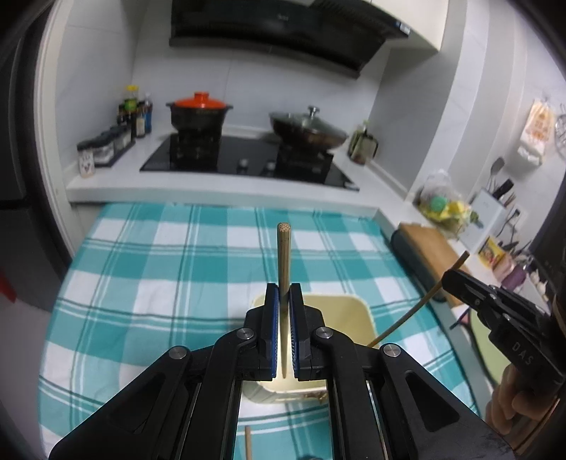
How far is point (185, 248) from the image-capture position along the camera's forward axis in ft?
1.45

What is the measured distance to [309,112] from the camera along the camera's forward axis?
74.8 centimetres

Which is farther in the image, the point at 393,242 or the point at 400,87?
the point at 400,87

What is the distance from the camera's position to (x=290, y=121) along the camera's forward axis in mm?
673

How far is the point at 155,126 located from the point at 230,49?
51.6cm

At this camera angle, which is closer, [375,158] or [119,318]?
[119,318]

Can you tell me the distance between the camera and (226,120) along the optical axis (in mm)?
940

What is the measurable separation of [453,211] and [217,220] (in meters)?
0.81

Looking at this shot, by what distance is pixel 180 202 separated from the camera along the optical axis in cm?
54.1

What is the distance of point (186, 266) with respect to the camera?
40.7cm

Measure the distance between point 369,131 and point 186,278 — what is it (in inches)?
45.22

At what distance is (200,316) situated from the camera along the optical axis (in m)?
0.34

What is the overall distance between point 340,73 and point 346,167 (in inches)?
20.13

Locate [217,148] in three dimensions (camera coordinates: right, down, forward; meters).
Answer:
(-0.233, -0.313, 0.731)

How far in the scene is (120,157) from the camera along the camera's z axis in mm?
593

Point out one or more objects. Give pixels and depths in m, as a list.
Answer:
- cream bin (357, 311): 0.286 m
- teal check cloth (142, 276): 0.358 m

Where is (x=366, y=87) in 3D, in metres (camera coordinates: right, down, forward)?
(0.460, -0.789, 0.915)

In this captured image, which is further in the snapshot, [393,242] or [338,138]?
[338,138]
